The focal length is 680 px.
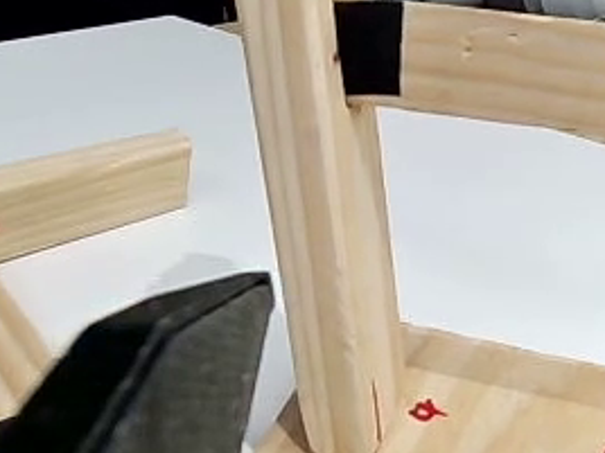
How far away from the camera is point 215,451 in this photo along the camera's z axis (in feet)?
0.281

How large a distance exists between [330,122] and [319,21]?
0.022 meters

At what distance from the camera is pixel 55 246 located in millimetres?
338

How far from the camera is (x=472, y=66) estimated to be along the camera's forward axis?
149mm

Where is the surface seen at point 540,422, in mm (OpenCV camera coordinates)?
(68, 57, 188)

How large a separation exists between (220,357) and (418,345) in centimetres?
14.3

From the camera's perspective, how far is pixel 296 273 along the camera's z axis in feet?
0.542

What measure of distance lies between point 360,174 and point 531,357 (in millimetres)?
91

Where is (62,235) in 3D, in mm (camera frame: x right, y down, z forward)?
(-105, 4, 338)

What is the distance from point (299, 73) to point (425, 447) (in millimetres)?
105

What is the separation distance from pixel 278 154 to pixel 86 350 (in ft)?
0.293

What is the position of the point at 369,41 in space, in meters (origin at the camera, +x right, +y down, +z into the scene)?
(0.015, -0.042, 0.157)

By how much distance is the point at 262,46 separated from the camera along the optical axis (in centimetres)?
15.3

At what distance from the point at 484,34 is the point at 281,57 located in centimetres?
4.4

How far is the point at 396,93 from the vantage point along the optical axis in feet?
0.518

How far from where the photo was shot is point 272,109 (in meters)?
0.156

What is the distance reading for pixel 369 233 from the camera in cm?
17.5

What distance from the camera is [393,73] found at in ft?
0.514
